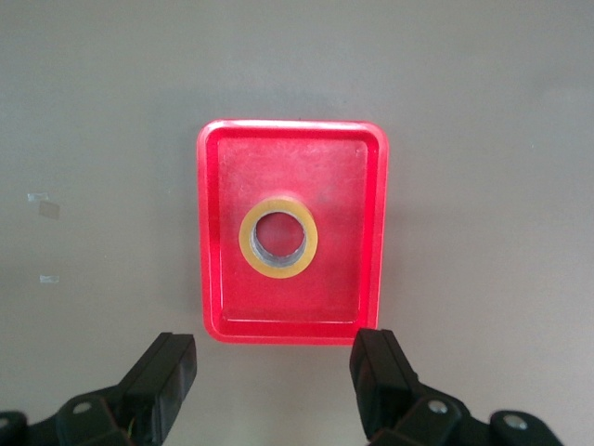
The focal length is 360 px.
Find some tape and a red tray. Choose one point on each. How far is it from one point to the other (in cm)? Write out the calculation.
Tape: at (277, 267), depth ≈ 50.9 cm
Red tray: at (322, 167), depth ≈ 52.7 cm
Gap in the image plane ≈ 15.7 cm
Depth gap = 52.7 - 50.9 = 1.8 cm
Distance = √(gap in the image plane² + depth gap²) = √(15.7² + 1.8²) = 15.8 cm
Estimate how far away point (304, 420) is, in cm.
61.2
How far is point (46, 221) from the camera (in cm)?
54.8
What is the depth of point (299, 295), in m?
0.566
